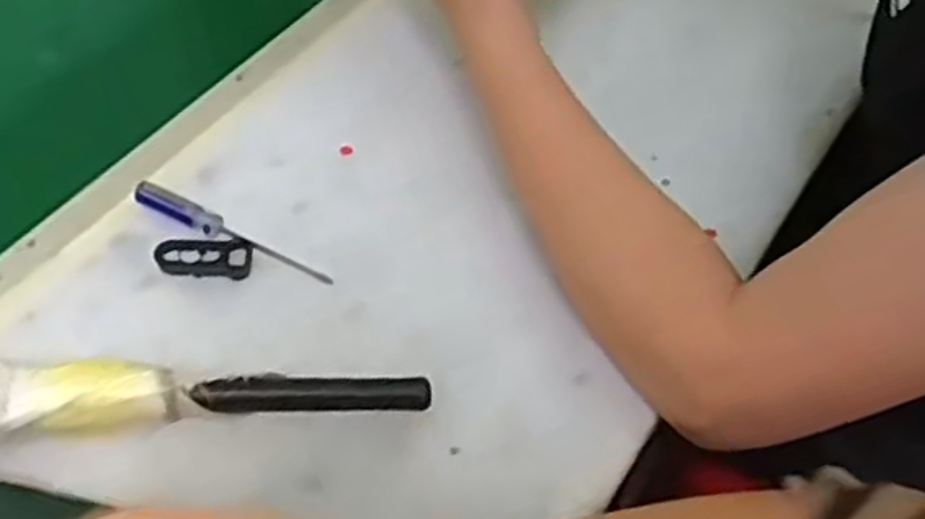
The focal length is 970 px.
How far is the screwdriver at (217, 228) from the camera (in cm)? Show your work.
Edges: (136, 187), (331, 283)
Actual size across the line of sight ≈ 11.9 cm
Size in the image = √((331 - 136)² + (283 - 187)²) = 217 px
Distance = focal length × actual size / size in the image = 970 × 11.9 / 217 = 53.2 cm
